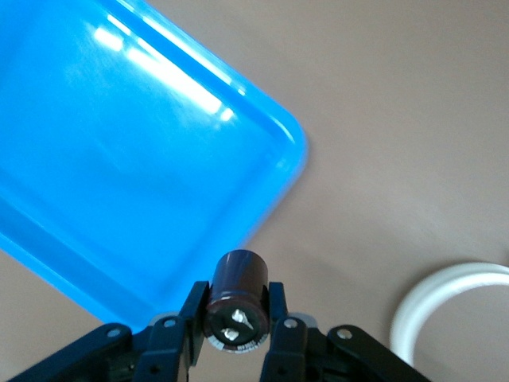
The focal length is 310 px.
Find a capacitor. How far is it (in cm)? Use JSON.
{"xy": [239, 278], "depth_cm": 14.1}
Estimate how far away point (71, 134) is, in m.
0.30
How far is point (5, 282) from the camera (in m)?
0.33
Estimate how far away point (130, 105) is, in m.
0.29
